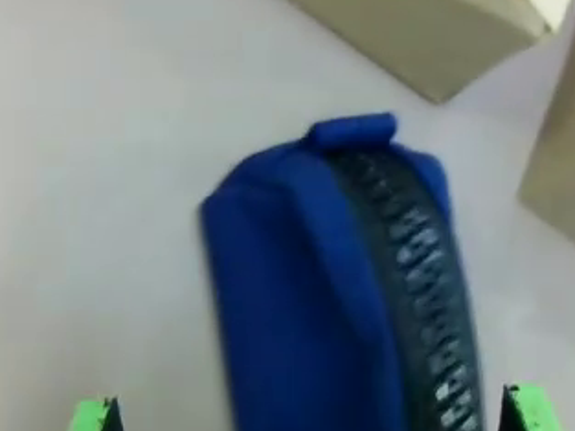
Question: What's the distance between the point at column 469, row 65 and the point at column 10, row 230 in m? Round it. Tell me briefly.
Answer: I'd say 0.19 meters.

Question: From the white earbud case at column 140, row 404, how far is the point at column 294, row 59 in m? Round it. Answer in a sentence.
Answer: I can't find the white earbud case in this picture.

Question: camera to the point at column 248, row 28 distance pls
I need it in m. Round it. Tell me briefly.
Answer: Close to 0.28 meters.

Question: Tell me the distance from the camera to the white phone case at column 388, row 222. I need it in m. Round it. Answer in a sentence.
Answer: I'd need a view that shows the white phone case, and this one doesn't.

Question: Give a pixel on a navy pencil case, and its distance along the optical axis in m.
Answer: column 318, row 393, 0.22 meters

